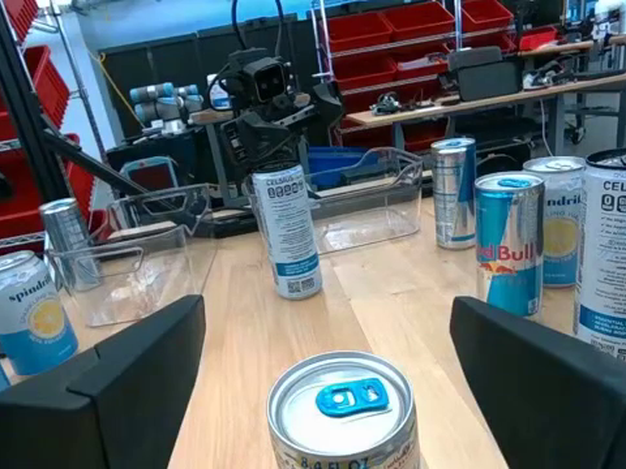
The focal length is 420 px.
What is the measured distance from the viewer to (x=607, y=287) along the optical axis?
0.994ft

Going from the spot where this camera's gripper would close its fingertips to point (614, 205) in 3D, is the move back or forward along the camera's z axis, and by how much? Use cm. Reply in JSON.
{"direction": "forward", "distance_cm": 17.1}

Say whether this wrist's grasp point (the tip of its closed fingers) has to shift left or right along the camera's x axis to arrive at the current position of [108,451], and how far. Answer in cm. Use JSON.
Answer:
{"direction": "left", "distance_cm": 3.4}

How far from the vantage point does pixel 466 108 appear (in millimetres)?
2974

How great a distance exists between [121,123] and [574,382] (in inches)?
160.54

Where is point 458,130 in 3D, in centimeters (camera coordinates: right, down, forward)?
(115.9, -83.1, 344.6)

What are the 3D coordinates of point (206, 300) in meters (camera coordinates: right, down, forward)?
(-0.138, 0.085, 0.537)

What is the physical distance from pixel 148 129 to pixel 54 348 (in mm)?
2906

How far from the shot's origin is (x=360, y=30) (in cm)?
377.9

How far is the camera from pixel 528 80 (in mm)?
3107

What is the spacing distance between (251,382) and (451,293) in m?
0.23

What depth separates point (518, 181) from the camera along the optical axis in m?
0.35

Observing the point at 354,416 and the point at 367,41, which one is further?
the point at 367,41

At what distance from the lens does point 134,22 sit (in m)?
3.58

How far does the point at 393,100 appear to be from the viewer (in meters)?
3.33

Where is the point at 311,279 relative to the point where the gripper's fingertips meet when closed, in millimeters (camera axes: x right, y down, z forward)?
(-8, 33, 378)

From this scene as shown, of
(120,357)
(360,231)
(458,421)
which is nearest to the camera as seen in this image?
(120,357)

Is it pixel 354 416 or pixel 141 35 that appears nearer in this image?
pixel 354 416

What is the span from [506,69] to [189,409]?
332.4 cm

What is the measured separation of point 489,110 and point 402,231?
3.22m

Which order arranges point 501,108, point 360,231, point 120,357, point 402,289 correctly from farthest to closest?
point 501,108, point 360,231, point 402,289, point 120,357

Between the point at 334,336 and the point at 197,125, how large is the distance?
2.88 meters

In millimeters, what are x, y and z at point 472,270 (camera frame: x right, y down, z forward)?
(187, 42, 505)

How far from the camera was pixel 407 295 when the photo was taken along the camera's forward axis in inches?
18.75

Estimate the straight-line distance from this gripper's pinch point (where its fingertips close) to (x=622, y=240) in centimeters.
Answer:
26.5

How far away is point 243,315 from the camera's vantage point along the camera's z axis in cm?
48.6
